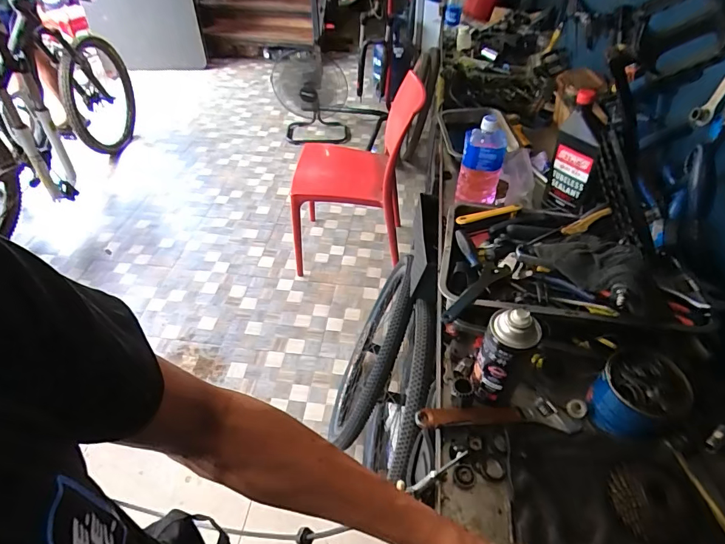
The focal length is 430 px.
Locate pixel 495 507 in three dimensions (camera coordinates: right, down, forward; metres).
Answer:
(0.168, 0.296, 0.539)

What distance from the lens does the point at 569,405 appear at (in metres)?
0.617

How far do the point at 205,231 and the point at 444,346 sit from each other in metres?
1.845

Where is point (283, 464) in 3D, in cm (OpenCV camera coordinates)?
(-7.3, 17.7, 39.5)

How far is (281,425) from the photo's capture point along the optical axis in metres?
0.406

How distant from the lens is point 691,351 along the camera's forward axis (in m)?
0.658

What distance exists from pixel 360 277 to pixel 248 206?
34.53 inches

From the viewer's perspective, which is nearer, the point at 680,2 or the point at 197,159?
the point at 680,2

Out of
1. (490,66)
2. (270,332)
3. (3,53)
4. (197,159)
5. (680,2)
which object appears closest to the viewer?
(680,2)

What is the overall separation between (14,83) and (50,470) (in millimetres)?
1590

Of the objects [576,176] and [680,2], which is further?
[576,176]

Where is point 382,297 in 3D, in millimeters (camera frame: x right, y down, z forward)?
(75, 96, 1632)

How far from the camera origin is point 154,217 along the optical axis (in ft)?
7.572

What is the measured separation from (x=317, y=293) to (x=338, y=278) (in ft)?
0.429

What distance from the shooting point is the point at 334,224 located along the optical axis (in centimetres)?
241.6

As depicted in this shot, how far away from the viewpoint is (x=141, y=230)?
2.195m

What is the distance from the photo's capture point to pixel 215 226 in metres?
2.302

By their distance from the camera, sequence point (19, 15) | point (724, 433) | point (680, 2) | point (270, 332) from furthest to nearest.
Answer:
point (19, 15) > point (270, 332) > point (724, 433) > point (680, 2)

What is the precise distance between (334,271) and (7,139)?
5.399 feet

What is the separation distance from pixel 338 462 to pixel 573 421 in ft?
1.248

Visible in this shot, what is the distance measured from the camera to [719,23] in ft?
1.282

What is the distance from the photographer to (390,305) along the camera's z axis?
60.90 inches
